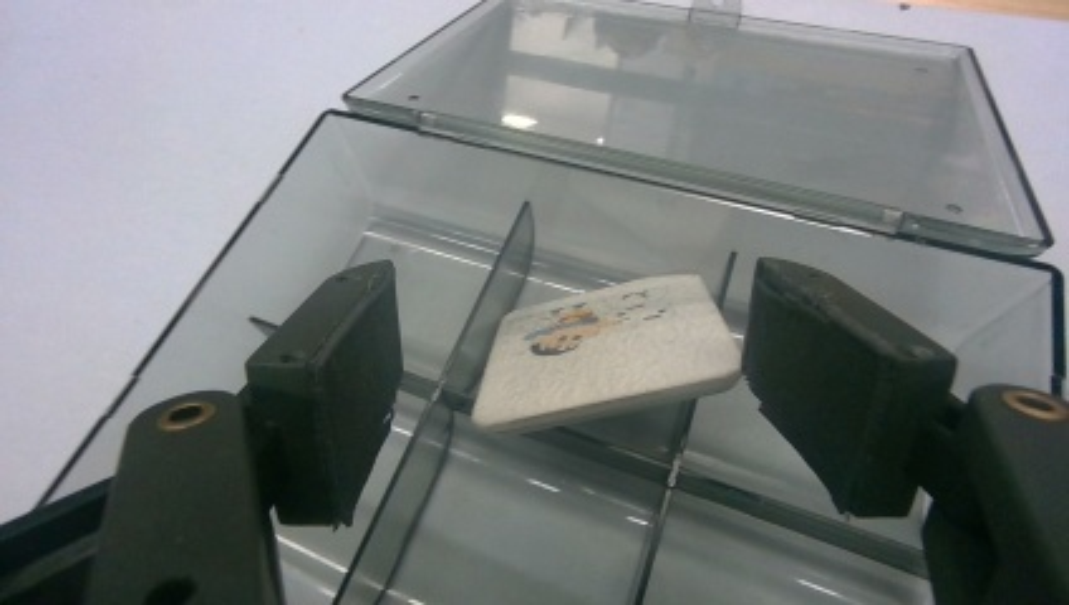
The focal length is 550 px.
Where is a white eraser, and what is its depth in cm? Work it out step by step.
Location: (608, 351)
Endpoints: (481, 377), (726, 326)
Span in pixels = √((726 - 481)² + (377 - 326)²) = 250 px
Actual span ≈ 5.6 cm
Depth = focal length · actual span / span in pixels = 550 · 5.6 / 250 = 12.3 cm
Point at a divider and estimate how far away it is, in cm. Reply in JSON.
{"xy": [487, 323], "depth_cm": 15.0}
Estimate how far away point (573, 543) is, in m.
0.136
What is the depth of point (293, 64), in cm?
24.4
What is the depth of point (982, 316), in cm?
12.7
